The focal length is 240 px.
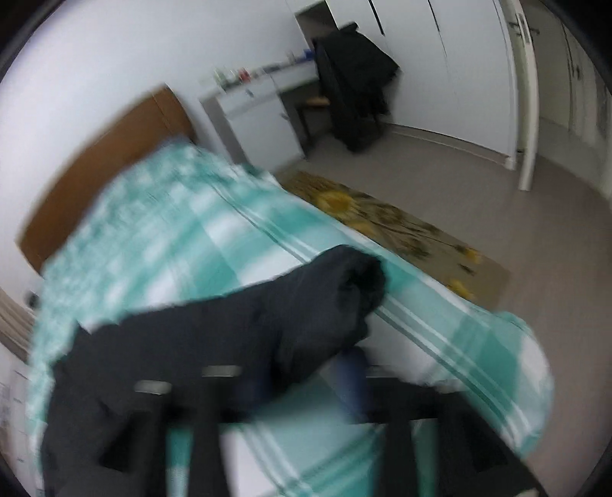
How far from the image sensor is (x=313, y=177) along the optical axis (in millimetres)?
1740

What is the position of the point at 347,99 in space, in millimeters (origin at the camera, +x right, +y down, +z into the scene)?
(336, -1179, 1383)

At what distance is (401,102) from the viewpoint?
58.21 inches

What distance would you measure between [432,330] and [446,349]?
0.078 feet

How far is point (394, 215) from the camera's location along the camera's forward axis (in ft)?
3.883

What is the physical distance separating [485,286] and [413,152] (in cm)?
122.3

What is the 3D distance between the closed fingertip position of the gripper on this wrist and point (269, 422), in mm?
126

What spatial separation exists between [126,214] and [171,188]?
46.4 cm

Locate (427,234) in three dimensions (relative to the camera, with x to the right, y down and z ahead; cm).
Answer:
(61.8, -14.0, 103.1)

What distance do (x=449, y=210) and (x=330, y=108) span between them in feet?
3.772

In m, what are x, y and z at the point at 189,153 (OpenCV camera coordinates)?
(-0.652, -0.649, 1.179)

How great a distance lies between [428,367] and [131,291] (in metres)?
0.562

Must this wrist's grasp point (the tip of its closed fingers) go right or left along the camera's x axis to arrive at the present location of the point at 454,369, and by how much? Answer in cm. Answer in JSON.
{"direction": "right", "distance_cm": 13.1}

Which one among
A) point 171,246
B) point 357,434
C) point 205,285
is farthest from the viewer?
point 171,246

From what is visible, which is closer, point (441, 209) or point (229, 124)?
point (441, 209)

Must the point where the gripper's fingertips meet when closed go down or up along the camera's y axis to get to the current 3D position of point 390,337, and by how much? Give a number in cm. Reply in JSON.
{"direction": "down", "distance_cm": 3.2}

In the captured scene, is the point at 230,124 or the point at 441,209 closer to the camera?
the point at 441,209

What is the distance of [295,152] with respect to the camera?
1.738m

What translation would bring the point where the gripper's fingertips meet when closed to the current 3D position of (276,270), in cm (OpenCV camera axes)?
(-3.3, -2.8, 17.9)

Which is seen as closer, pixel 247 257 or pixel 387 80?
pixel 247 257

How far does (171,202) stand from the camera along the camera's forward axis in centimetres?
69.8

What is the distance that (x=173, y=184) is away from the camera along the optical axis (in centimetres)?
83.0

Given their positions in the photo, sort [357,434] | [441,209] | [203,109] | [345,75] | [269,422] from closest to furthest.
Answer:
[357,434] → [269,422] → [441,209] → [345,75] → [203,109]

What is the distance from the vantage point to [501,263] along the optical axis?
76.3cm

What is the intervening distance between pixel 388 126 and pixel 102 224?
7.716 ft

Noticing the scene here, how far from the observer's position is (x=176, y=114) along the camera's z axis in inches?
52.75

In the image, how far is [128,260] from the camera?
0.564 m
